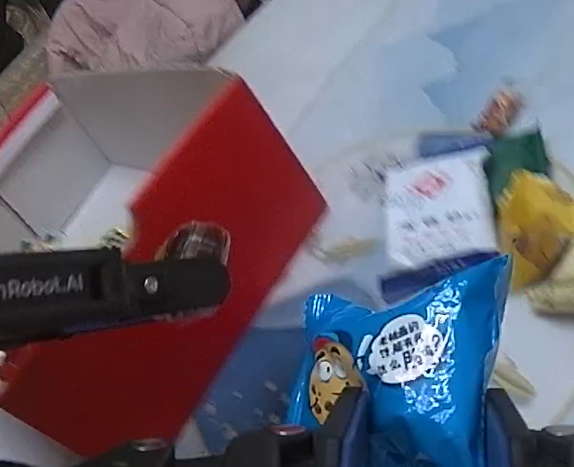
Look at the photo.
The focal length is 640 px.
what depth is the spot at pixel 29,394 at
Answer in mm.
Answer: 271 mm
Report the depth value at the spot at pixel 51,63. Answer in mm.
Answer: 1121 mm
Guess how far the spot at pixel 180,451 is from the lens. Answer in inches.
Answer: 13.0 in
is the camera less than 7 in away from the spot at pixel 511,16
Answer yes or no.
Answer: no
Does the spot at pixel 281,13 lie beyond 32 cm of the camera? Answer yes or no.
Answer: yes
